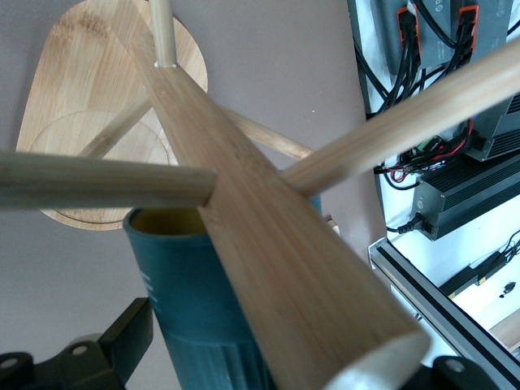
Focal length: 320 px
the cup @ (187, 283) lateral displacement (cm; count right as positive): -1.3
